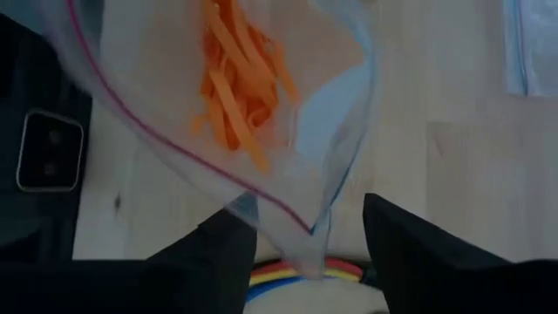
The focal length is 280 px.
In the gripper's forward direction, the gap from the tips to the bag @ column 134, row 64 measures 11.4 centimetres.
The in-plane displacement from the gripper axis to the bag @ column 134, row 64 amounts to 11.4 centimetres left and 4.8 centimetres up.
